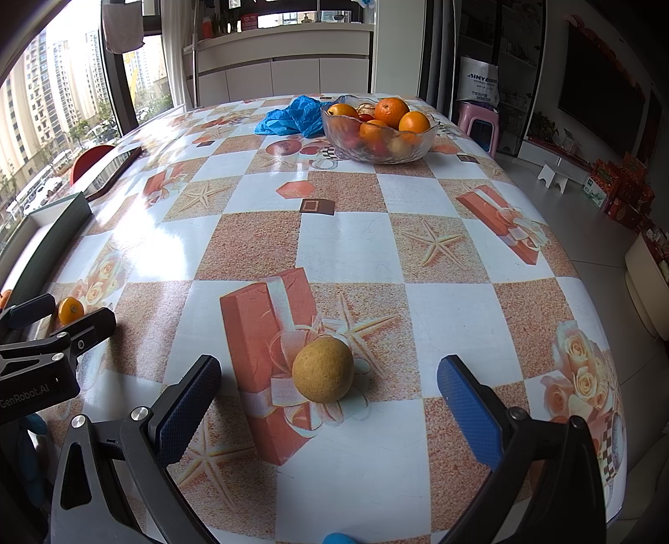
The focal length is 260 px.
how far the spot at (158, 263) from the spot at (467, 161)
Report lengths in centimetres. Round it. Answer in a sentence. I get 33 cm.
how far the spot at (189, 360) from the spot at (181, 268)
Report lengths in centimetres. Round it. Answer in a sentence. I get 7 cm.
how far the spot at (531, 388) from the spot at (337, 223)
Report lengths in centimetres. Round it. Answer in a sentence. I get 16 cm.
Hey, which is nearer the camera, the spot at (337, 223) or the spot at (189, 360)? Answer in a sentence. The spot at (189, 360) is closer.
